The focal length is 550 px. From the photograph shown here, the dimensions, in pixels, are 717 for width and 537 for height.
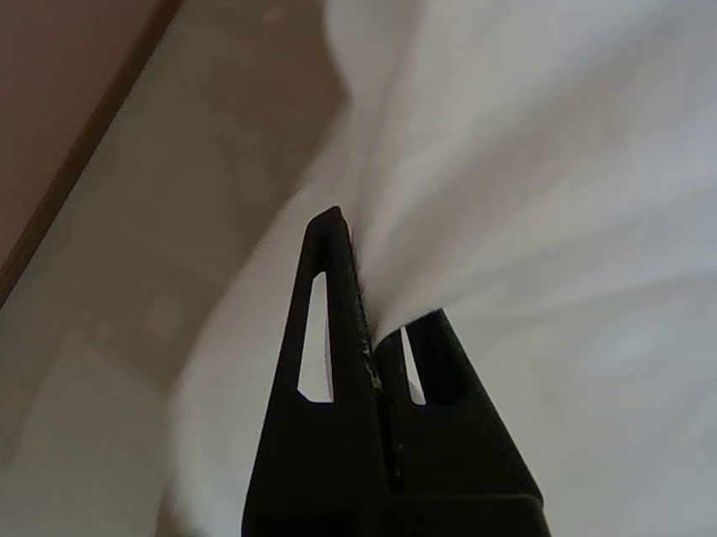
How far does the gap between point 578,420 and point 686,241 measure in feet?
0.308

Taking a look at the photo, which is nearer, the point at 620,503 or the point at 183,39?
the point at 620,503

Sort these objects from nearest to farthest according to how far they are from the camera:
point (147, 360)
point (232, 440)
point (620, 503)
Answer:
point (620, 503)
point (232, 440)
point (147, 360)

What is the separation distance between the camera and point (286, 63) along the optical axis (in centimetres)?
99.6

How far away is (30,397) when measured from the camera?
1036 millimetres

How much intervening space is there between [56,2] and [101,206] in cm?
37.3

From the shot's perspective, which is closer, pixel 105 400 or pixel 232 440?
pixel 232 440

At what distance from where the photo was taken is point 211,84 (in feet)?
3.375

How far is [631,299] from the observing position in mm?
258

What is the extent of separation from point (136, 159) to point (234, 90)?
0.239 meters

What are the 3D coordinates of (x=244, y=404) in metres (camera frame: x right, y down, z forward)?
(-0.064, 0.075, 0.297)

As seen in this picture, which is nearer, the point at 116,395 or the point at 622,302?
the point at 622,302

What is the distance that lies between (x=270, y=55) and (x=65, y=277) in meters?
0.594

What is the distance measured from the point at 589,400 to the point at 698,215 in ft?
0.317

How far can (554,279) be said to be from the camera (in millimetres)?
259

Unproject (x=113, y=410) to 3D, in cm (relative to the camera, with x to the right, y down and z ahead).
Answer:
(-45.3, 26.2, 97.5)

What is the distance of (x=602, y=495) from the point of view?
244 mm

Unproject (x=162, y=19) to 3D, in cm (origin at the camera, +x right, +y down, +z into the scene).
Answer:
(-38.4, -48.7, 103.5)

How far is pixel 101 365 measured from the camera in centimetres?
99.7

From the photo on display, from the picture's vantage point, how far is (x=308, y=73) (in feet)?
3.223

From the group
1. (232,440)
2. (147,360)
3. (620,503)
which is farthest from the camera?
(147,360)

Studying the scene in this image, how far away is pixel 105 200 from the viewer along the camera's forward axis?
1.051m

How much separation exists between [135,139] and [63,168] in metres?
0.146
